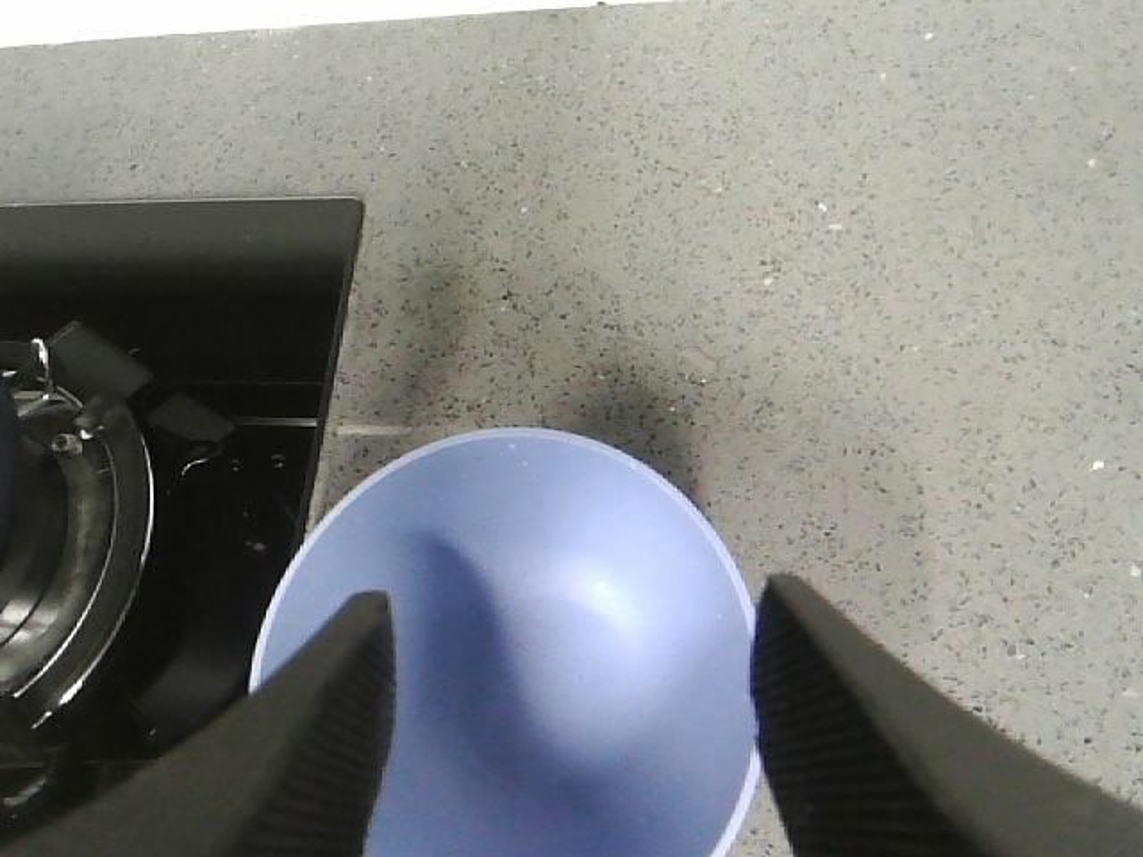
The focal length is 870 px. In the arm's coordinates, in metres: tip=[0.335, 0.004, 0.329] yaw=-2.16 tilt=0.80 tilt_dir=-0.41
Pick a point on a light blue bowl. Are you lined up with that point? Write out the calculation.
Light blue bowl: at (574, 616)
Spot straight below the gripper: (684, 733)
Offset right in the picture: about -0.037 m
Offset up in the picture: about 0.041 m
Picture right, in the arm's axes = (cos(yaw), sin(yaw)) = (cos(-2.16), sin(-2.16)) = (-0.556, -0.831)
Picture up, in the arm's axes = (-sin(yaw), cos(yaw)) = (0.831, -0.556)
Move = offset right * picture right + offset up * picture up = -0.037 * (-0.556, -0.831) + 0.041 * (0.831, -0.556) = (0.055, 0.008) m
Target = tip + move = (0.335, 0.004) + (0.055, 0.008) = (0.390, 0.012) m
Length of the move = sqrt(0.055^2 + 0.008^2) = 0.056 m
Lined up (within 0.02 m)? 0.056 >= 0.02, so no
